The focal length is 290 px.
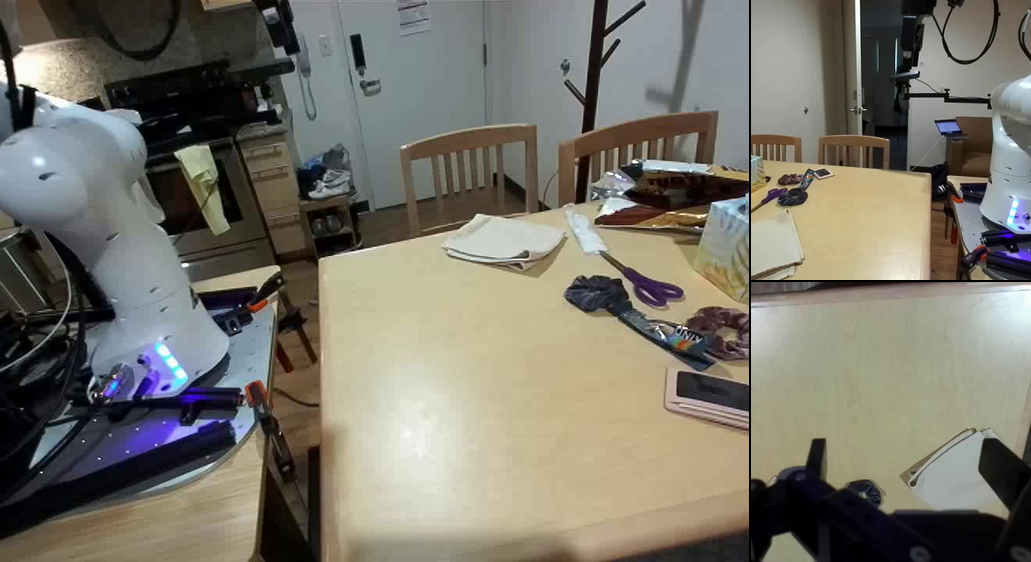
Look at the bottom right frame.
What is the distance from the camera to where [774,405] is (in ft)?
2.15

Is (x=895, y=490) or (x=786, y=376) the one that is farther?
(x=895, y=490)

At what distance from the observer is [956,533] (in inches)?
3.55

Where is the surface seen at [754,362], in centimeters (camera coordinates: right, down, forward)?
(-30.6, -13.5, 60.7)

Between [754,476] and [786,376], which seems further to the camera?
[754,476]

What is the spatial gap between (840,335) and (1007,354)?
33.1 centimetres

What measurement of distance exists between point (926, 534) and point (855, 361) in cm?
54.4

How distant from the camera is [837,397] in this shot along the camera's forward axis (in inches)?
25.16

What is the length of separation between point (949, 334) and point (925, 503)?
433 millimetres

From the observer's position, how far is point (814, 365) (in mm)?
607

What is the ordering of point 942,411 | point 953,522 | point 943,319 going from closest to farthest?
point 953,522 < point 943,319 < point 942,411

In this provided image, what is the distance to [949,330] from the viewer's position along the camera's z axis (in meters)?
0.57

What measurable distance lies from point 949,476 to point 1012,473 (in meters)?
0.60

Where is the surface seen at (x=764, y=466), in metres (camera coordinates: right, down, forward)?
(-0.341, 0.121, 0.732)

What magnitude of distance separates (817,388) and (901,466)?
0.922ft

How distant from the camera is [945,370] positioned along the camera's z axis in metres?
0.61

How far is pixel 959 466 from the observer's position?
0.70 meters

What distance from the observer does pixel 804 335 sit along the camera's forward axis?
0.58 m

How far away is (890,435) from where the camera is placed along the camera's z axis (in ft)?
2.23

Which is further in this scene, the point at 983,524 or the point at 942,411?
the point at 942,411

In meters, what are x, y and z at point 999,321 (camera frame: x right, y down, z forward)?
(0.198, -0.188, 0.565)

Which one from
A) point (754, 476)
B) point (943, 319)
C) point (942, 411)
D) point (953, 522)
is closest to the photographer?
point (953, 522)

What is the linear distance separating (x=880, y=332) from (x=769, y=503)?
51.7 cm
